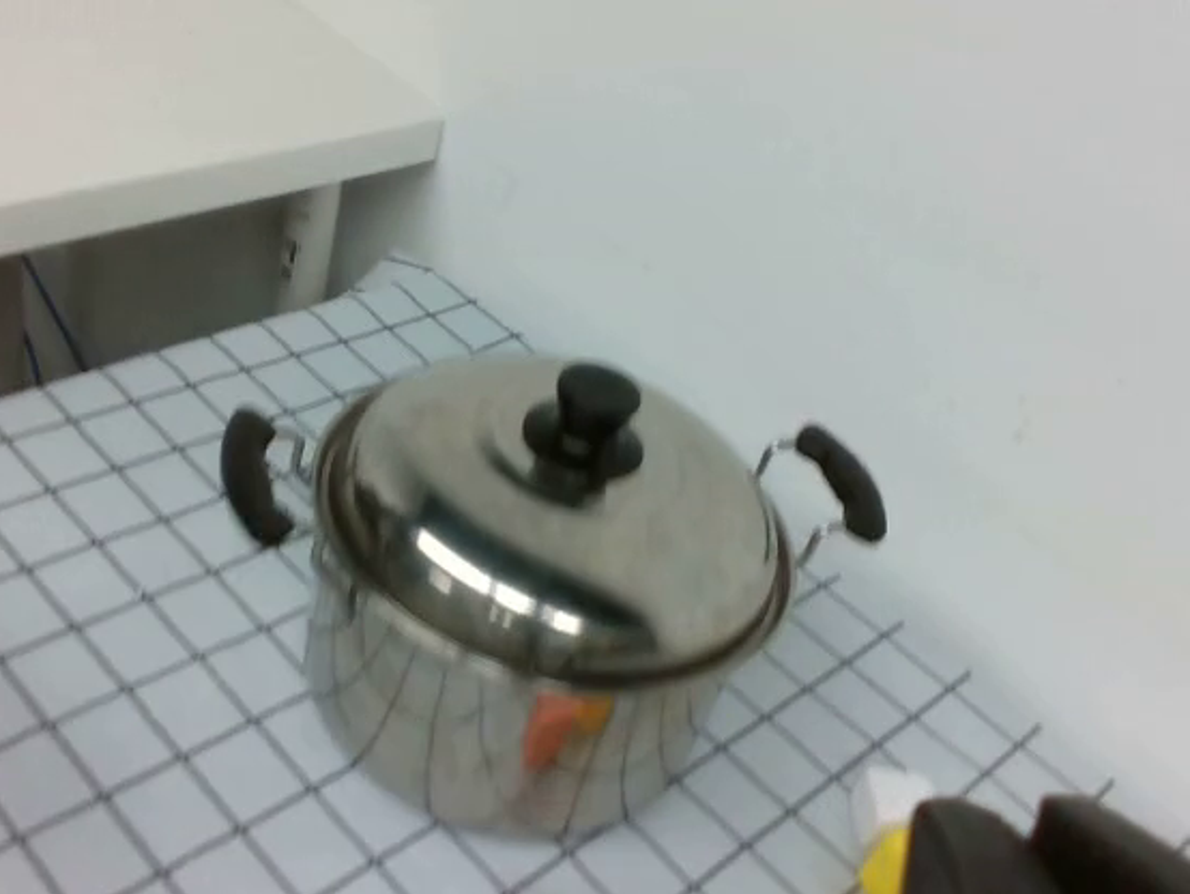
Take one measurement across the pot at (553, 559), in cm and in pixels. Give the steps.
Real size ≈ 28.3 cm
Edges: (307, 645), (884, 509)
Size in pixels = √((884 − 307)² + (645 − 509)²) = 593 px
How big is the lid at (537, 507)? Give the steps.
Real size ≈ 20.1 cm
Edges: (356, 422), (760, 612)
Size in pixels = √((760 − 356)² + (612 − 422)²) = 446 px
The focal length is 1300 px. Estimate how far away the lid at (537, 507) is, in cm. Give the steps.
Depth = focal length × real size ÷ size in pixels = 1300 × 20.1 ÷ 446 = 58.6 cm
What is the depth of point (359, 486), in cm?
56.6
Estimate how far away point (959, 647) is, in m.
0.810
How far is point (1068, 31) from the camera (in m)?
0.638
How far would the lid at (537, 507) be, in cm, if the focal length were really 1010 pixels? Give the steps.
Depth = focal length × real size ÷ size in pixels = 1010 × 20.1 ÷ 446 = 45.5 cm
